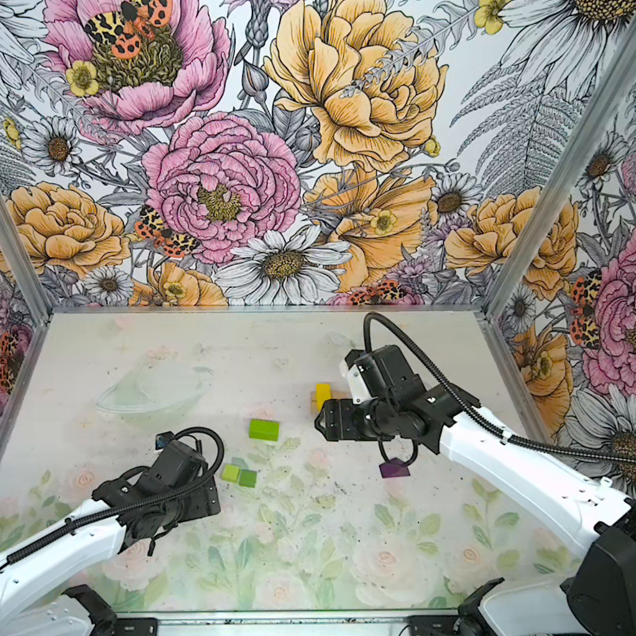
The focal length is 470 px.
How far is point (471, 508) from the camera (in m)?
0.903
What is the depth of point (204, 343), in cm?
116.8
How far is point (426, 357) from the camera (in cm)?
56.8
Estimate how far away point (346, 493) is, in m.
0.924
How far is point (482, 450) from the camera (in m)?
0.528
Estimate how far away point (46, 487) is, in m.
0.927
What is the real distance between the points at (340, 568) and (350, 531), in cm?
6.8
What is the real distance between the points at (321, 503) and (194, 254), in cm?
63.9
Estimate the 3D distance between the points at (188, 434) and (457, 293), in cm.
86.6
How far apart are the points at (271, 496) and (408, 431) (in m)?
0.395
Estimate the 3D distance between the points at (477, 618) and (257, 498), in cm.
40.6
